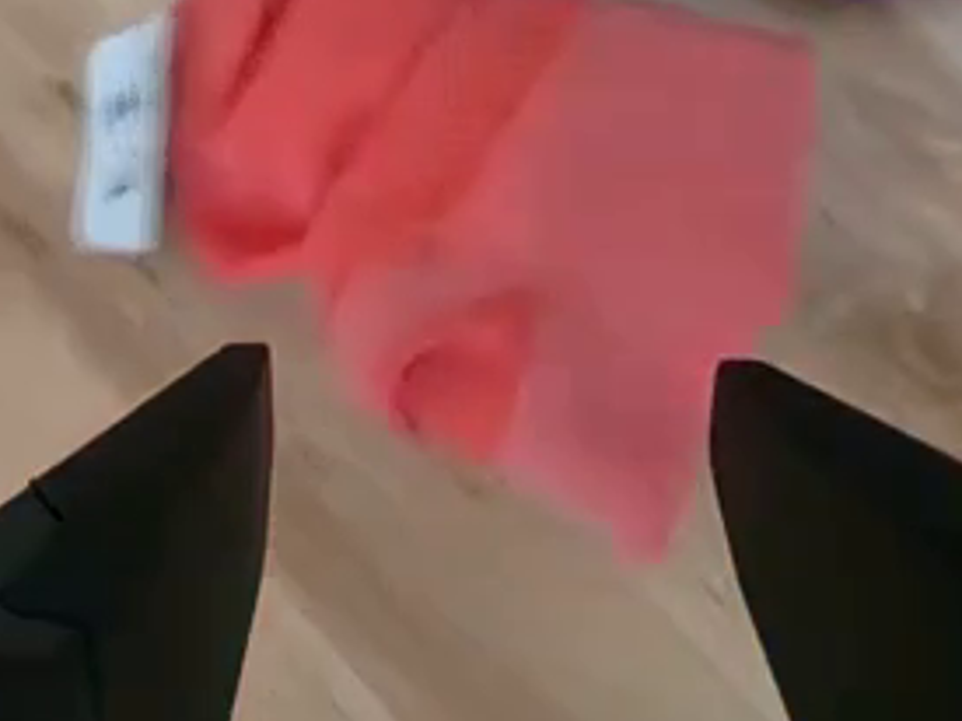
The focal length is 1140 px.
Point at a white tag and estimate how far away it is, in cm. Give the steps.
Position in the image: (117, 134)
Endpoints: (116, 254), (128, 27)
Apparent size = sqrt((128 - 116)^2 + (254 - 27)^2) = 227 px
Real size: about 3.6 cm
Depth = focal length * real size / apparent size = 1140 * 3.6 / 227 = 18.1 cm
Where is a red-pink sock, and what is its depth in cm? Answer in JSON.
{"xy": [477, 180], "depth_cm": 14.1}
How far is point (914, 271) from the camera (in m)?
0.170
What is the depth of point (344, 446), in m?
0.185
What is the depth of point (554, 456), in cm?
14.3
